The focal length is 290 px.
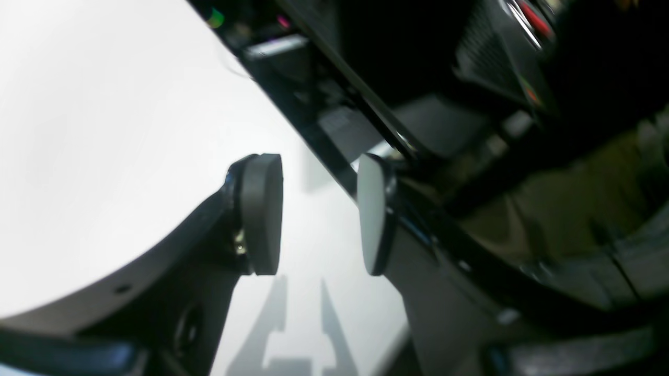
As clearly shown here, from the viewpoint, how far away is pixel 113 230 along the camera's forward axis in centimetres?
23.8

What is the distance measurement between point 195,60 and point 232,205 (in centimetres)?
32.9

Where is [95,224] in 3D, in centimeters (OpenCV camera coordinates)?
(-19.6, 3.0, 23.4)

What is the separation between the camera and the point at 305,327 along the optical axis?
267mm

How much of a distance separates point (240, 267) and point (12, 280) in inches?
9.01

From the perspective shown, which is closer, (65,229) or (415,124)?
(65,229)

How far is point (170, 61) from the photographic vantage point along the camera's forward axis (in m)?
0.326

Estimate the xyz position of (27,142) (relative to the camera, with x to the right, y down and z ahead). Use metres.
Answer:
(-0.259, -0.039, 0.239)

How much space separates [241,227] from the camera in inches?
3.45

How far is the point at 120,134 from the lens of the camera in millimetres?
272

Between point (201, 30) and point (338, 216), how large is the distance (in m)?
0.293

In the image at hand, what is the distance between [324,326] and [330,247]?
7.7 cm

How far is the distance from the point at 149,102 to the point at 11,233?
16.0cm

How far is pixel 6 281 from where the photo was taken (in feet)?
0.650

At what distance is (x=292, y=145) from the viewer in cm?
34.4

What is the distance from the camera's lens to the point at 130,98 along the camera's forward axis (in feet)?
0.951

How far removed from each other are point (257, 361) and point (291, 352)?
30mm

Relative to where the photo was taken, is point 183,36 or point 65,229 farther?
point 183,36

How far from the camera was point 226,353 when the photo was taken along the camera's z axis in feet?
0.767

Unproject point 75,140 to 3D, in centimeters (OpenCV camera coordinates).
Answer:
(-23.1, -4.3, 25.4)

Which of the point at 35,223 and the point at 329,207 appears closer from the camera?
the point at 35,223
